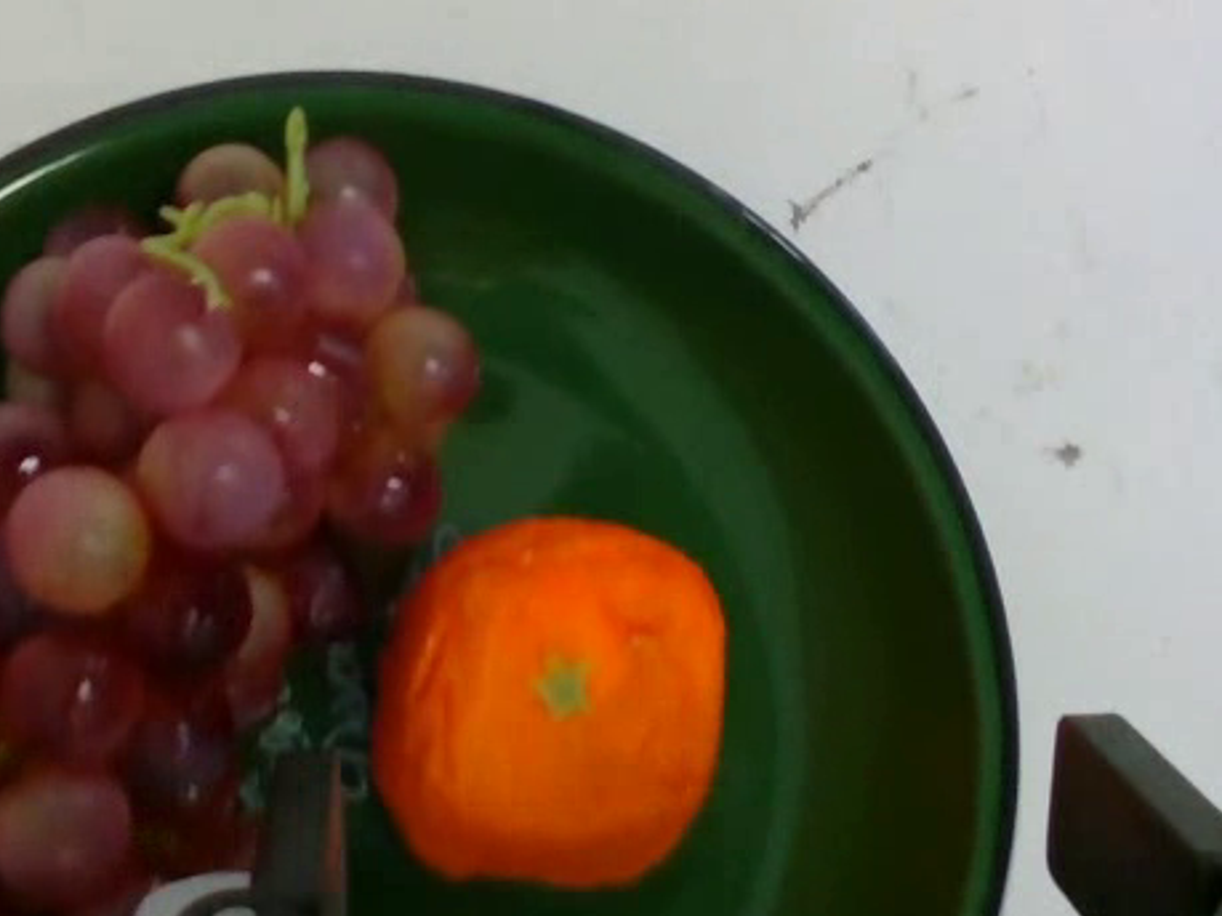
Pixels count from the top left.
Question: Grasp planning: width of the small orange fruit at (552, 672)?
1. 5.6 cm 2. 8.8 cm
Answer: 1.

Question: Which of the green plate at (682, 382) and the small orange fruit at (552, 672) is at the front, depth-wise?
1. the small orange fruit 2. the green plate
Answer: 1.

